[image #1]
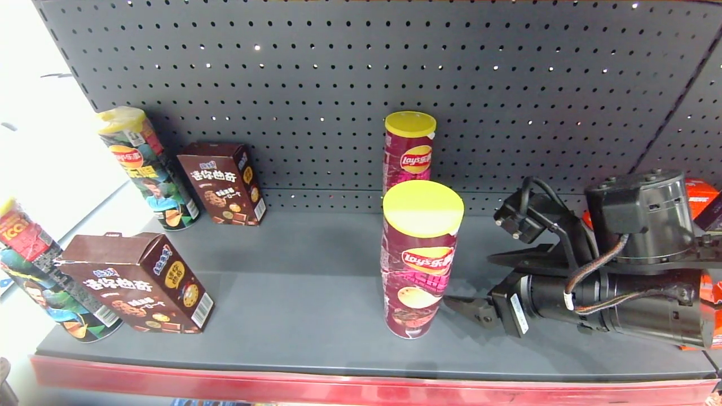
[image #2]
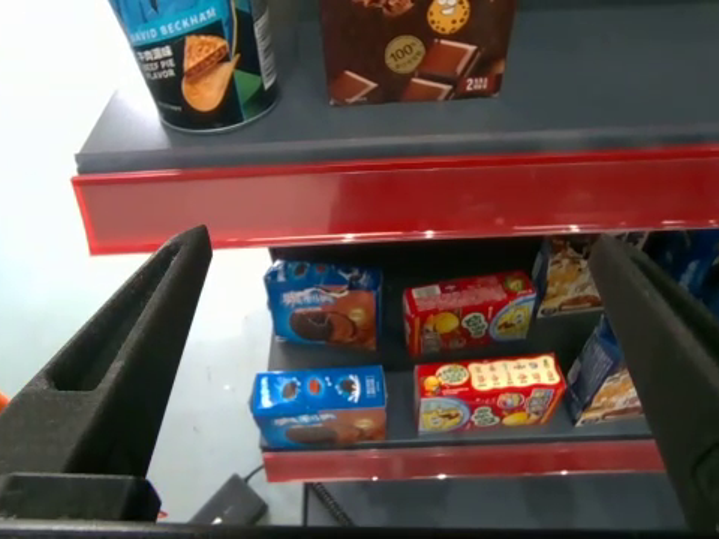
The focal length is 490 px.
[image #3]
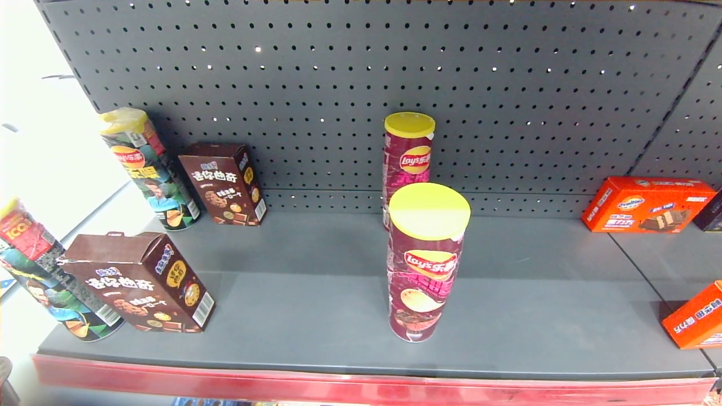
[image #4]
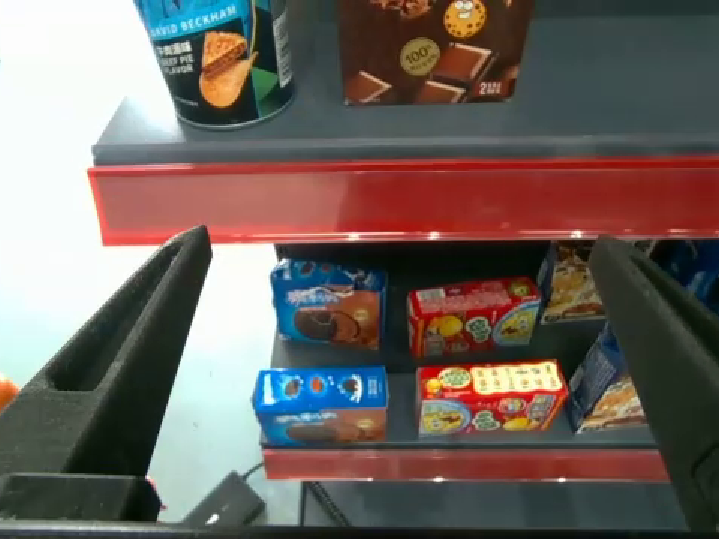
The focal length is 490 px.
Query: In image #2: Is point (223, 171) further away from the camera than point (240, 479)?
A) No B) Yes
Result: A)
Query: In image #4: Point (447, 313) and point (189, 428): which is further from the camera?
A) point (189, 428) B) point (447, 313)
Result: A)
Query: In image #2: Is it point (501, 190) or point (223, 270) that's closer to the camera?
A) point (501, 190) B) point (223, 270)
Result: A)
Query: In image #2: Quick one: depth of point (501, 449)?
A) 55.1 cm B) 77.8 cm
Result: A)
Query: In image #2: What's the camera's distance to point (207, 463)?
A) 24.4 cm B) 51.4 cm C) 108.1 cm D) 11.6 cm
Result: C)
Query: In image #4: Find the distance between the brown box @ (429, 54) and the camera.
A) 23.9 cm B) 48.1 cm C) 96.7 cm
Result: A)
